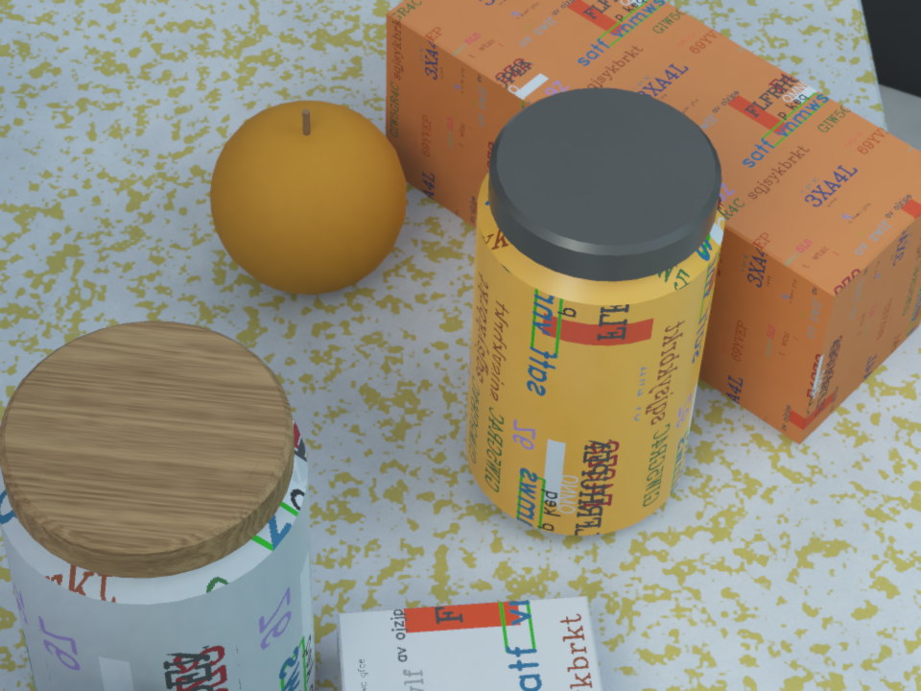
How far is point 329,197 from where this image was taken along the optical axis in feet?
2.518

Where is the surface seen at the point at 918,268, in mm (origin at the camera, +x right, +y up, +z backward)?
(153, 26, -771)

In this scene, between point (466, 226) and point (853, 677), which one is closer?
point (853, 677)

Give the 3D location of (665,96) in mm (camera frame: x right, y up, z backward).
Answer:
(69, 83, -770)

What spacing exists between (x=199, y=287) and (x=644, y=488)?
0.183m

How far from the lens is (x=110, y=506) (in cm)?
58.9

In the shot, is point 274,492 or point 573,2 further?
point 573,2

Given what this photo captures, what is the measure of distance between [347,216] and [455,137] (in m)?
0.061

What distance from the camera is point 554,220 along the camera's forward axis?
648mm

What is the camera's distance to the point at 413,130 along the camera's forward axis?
824mm

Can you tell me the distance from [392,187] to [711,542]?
0.529 feet

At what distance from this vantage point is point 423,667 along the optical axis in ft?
2.252

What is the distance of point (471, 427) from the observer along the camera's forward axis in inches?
29.23

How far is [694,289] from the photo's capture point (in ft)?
2.188

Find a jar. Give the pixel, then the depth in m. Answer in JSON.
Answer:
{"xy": [590, 307], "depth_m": 0.656}

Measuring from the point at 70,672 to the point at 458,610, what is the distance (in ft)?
0.414

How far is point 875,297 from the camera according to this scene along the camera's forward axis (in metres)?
0.751
